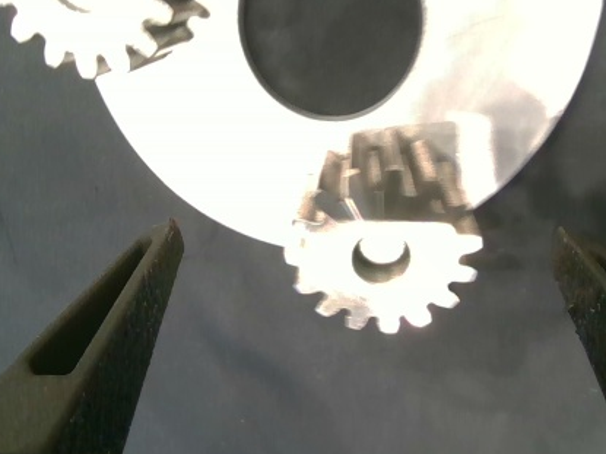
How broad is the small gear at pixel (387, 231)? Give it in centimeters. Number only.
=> 4.7
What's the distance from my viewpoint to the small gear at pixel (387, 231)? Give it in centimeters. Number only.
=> 11.0
